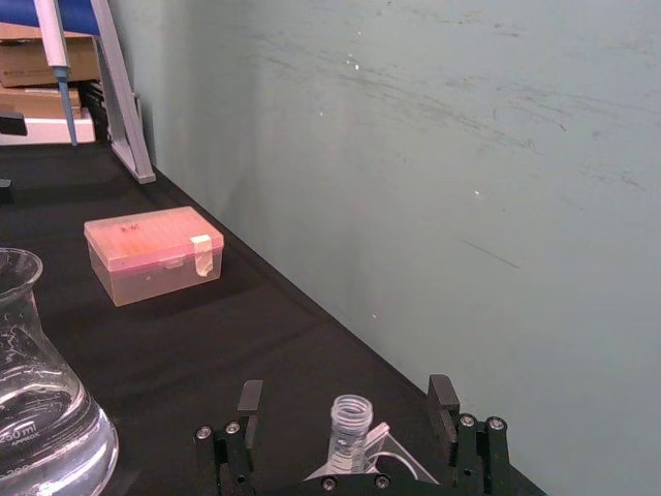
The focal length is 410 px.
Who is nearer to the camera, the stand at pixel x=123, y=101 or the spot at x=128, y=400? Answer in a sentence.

It looks like the spot at x=128, y=400 is nearer.

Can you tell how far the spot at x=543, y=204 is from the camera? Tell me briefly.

0.579 metres from the camera.

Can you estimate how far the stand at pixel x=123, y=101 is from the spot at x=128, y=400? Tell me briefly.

0.449 metres or so.

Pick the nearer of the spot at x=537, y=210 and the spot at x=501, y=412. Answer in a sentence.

The nearer one is the spot at x=537, y=210.

